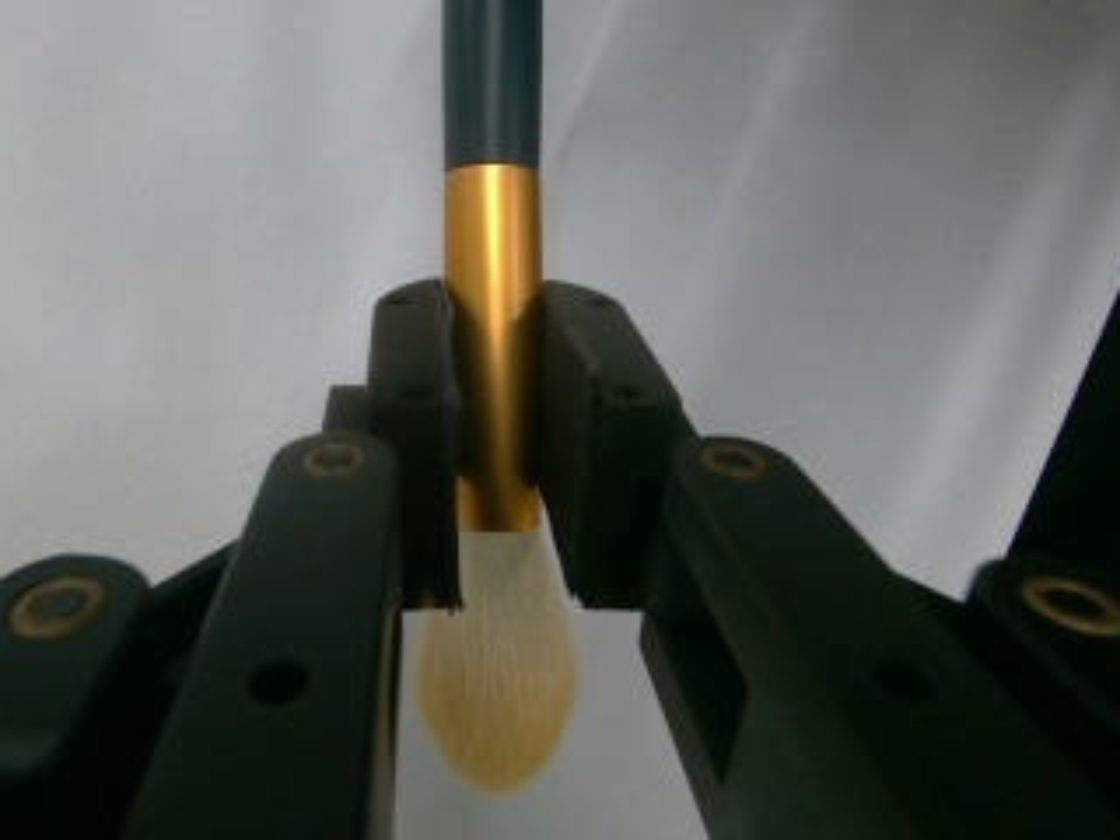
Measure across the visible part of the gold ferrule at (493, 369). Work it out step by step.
Physical span ~ 4.9 cm
Endpoints: (493, 166), (493, 530)
Span in the image = 530 - 166 = 364 px
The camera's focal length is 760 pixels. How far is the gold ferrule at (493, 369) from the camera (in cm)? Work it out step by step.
Depth = focal length * physical span / span in the image = 760 * 4.9 / 364 = 10.2 cm
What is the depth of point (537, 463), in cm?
10.7
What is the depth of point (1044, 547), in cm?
19.5
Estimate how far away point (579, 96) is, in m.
0.177
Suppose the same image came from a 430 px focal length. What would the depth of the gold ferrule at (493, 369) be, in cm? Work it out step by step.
Depth = focal length * physical span / span in the image = 430 * 4.9 / 364 = 5.8 cm
